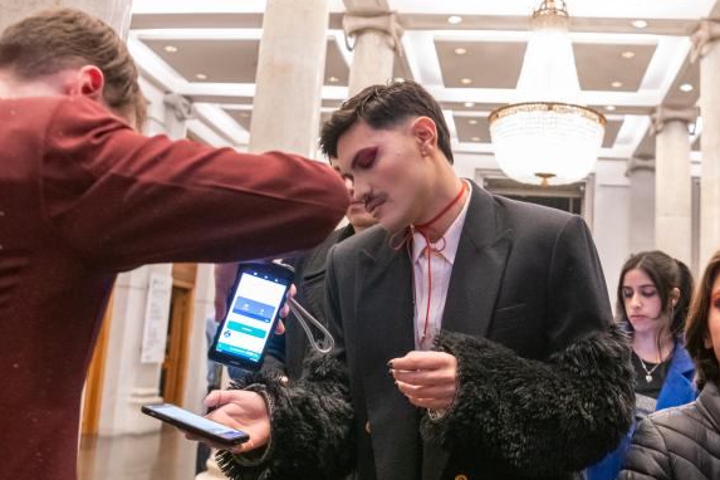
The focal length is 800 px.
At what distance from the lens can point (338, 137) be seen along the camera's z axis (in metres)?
1.85

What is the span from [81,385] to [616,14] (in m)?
10.4

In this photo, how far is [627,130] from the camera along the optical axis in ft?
52.9

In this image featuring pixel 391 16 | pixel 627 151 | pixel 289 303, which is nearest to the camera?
pixel 289 303

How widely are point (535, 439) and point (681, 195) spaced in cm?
1251

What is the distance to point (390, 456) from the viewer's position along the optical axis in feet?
5.61

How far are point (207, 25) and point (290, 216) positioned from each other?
35.1ft

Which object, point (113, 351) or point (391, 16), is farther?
point (113, 351)

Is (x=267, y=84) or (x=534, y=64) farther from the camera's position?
(x=534, y=64)

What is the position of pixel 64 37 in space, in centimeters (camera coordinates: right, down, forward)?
(-47, -32, 129)

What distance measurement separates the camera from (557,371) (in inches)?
62.6

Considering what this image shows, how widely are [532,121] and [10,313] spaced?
7.63 meters

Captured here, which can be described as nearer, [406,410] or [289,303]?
[406,410]

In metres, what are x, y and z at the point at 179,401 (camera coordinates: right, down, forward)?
(-3.68, 3.28, 16.60)

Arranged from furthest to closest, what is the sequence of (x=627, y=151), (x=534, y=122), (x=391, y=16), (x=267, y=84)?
1. (x=627, y=151)
2. (x=391, y=16)
3. (x=534, y=122)
4. (x=267, y=84)

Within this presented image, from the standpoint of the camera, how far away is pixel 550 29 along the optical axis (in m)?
8.40

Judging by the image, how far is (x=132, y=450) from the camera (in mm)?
11216

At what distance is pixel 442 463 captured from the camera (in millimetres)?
1656

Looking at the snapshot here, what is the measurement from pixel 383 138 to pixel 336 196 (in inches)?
21.3

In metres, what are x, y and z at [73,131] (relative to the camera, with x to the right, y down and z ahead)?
(-0.41, -0.16, 1.16)

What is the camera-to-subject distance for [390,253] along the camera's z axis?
6.28ft

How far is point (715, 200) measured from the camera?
9.88 meters

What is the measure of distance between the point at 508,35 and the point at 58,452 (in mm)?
11293
